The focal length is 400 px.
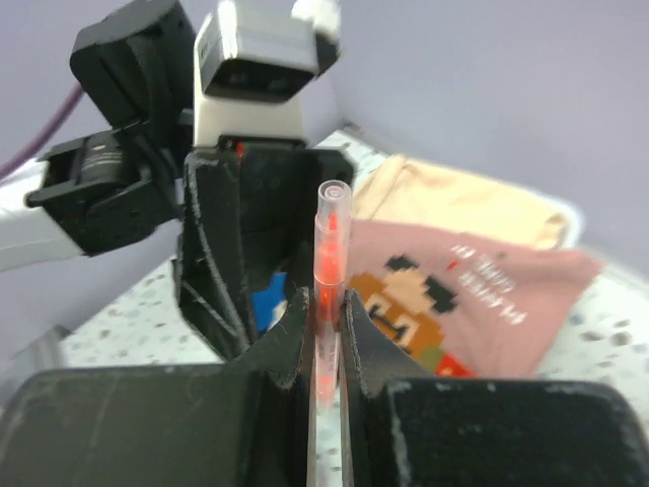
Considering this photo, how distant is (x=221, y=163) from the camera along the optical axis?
7.01 inches

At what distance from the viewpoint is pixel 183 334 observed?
672mm

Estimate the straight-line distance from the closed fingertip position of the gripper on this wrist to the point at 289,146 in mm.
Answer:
90

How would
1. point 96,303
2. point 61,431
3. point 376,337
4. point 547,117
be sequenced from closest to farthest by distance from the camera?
point 61,431, point 376,337, point 547,117, point 96,303

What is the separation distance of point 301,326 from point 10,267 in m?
0.273

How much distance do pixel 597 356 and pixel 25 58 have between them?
829mm

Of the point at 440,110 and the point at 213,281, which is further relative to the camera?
the point at 440,110

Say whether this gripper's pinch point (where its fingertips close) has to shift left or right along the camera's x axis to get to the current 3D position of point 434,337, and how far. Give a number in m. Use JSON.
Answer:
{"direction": "right", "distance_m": 0.100}

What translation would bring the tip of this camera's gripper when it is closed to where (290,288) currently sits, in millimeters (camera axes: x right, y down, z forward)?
(-23, 5, 85)

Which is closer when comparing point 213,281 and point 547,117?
point 213,281

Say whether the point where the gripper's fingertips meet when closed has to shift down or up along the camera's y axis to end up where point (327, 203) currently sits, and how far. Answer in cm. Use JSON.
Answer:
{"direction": "up", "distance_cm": 3.1}

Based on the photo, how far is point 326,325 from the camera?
5.35 inches

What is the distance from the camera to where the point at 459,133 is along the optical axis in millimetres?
628

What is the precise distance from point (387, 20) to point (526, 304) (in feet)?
1.482

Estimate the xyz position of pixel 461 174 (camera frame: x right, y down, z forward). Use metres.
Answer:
(0.172, -0.101, 0.530)

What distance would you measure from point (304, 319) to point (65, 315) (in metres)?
0.835

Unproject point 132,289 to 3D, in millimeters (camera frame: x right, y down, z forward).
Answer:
(-391, 78, 775)

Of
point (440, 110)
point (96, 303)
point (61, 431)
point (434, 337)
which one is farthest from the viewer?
point (96, 303)

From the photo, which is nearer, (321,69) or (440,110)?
(321,69)

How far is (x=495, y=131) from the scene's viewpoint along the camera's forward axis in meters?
0.565

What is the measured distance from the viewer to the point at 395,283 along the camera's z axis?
39.5cm

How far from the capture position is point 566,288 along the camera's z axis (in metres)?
0.409

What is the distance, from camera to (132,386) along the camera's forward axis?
0.033m

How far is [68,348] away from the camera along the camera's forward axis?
2.393 feet

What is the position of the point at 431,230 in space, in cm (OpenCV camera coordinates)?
(11.4, -2.2, 46.2)

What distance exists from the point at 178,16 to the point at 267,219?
0.118m

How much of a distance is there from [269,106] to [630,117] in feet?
1.309
